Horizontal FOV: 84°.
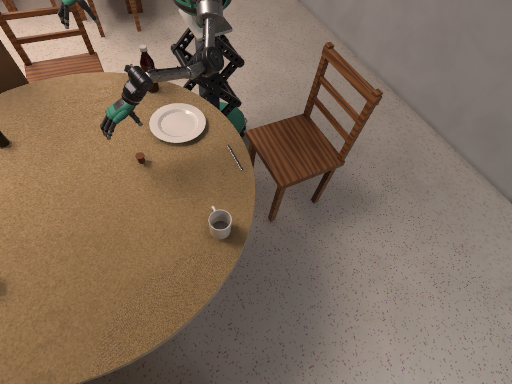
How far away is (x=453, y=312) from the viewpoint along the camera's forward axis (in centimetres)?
176.8

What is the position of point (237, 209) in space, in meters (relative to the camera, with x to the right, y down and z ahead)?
(-0.075, 0.071, 1.158)

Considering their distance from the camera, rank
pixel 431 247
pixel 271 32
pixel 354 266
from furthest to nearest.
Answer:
1. pixel 271 32
2. pixel 431 247
3. pixel 354 266

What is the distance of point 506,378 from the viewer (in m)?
1.60

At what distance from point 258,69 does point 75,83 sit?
5.965 feet

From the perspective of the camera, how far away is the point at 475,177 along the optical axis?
93.64 inches

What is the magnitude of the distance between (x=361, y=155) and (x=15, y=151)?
2226 mm

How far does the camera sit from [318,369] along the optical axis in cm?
153.4

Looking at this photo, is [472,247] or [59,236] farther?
[472,247]

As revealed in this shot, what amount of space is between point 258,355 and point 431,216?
1579 millimetres

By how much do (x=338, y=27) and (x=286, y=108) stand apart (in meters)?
1.44

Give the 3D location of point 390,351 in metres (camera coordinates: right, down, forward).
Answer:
(0.758, 0.899, 1.616)

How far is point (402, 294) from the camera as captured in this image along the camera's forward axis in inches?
70.69

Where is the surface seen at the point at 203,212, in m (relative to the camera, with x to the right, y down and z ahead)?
(-0.208, 0.081, 1.136)

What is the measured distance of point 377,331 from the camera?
166.5cm

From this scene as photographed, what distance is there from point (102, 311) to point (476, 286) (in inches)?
85.32

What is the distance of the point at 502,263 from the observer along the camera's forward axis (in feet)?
6.50

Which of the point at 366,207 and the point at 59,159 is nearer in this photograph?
the point at 59,159

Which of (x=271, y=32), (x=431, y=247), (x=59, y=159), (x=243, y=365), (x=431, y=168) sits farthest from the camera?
(x=271, y=32)

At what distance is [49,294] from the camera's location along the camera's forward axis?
926 millimetres

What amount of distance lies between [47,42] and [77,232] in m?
2.69

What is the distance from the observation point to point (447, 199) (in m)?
2.23
